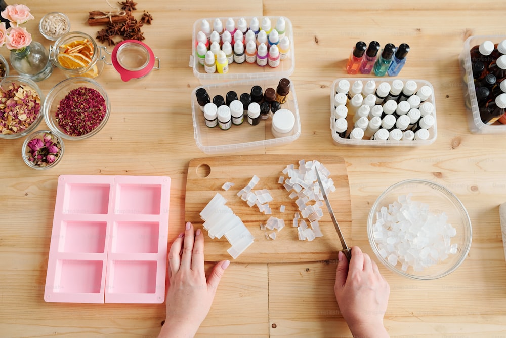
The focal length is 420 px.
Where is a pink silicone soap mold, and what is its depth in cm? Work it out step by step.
Pixel: (109, 239)
Edge pixels: (83, 301), (135, 177)
Apparent span = √((135 − 83)² + (301 − 177)²) = 134 px
Physical span ≈ 24.6 cm
Depth = focal length × physical span ÷ apparent span = 420 × 24.6 ÷ 134 = 77.1 cm
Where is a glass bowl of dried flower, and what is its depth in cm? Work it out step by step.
Pixel: (76, 108)
Edge pixels: (44, 119), (108, 98)
Apparent span = √((108 − 44)² + (119 − 98)²) = 67 px
Physical span ≈ 12.8 cm
Depth = focal length × physical span ÷ apparent span = 420 × 12.8 ÷ 67 = 80.2 cm
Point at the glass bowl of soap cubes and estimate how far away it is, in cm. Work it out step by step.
Pixel: (420, 230)
Edge pixels: (373, 204), (466, 255)
Apparent span = √((466 − 373)² + (255 − 204)²) = 106 px
Physical span ≈ 19.3 cm
Depth = focal length × physical span ÷ apparent span = 420 × 19.3 ÷ 106 = 76.5 cm
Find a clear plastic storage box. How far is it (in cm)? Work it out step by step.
Pixel: (374, 142)
Edge pixels: (330, 114), (435, 118)
Apparent span = √((435 − 330)² + (118 − 114)²) = 105 px
Physical span ≈ 19.9 cm
Depth = focal length × physical span ÷ apparent span = 420 × 19.9 ÷ 105 = 79.6 cm
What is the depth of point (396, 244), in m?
0.755
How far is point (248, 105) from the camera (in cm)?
77.7
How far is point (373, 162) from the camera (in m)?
0.806
